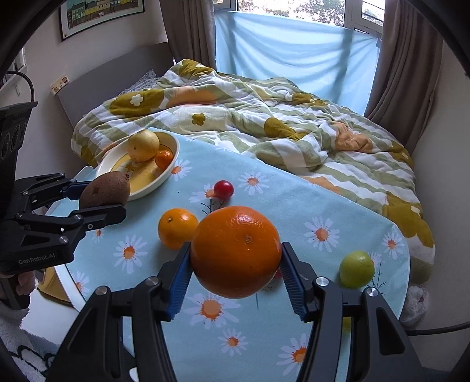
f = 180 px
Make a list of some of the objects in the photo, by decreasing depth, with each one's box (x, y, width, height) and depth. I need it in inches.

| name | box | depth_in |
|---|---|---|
| patterned comforter | [72, 60, 363, 224] | 24.5 |
| white bowl | [96, 128, 83, 73] | 13.7 |
| yellow pear | [127, 129, 33, 33] | 12.4 |
| red cherry tomato | [213, 180, 21, 20] | 11.1 |
| green lime | [340, 251, 35, 38] | 7.0 |
| light blue cloth | [67, 134, 342, 248] | 6.8 |

